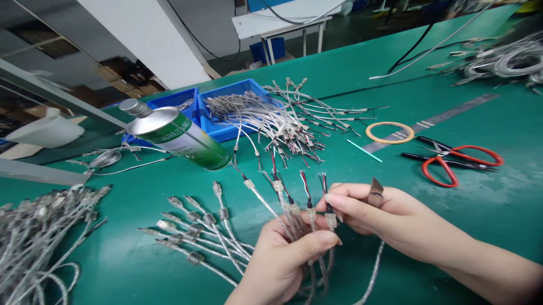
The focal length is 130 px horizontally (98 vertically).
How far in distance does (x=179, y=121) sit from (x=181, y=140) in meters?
0.043

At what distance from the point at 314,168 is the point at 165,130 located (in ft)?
0.927

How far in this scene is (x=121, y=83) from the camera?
1963 mm

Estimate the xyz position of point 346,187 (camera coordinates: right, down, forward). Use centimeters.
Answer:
(7.6, 4.7, 14.1)

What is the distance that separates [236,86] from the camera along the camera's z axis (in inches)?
22.28

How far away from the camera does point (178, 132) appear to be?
0.214m

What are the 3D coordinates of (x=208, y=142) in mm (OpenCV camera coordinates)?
(-134, -31, 275)

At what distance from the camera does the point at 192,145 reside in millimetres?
245

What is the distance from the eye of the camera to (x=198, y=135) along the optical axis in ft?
0.818

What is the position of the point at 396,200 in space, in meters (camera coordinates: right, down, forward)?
(0.108, 0.055, 0.119)

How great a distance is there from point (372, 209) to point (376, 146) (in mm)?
259

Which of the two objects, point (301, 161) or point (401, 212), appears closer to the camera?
point (401, 212)

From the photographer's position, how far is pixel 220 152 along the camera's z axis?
0.318 m

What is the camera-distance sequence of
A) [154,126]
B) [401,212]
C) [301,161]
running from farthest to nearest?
1. [301,161]
2. [154,126]
3. [401,212]

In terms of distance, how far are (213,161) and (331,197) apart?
267mm

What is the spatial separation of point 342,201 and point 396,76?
2.258 feet

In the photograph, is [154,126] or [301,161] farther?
[301,161]

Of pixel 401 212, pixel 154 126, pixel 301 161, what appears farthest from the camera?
pixel 301 161

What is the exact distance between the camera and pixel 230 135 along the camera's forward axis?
39.5cm

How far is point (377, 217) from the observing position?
0.364 feet

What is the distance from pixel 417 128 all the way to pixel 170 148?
21.14 inches

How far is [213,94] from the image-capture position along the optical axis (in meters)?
0.570
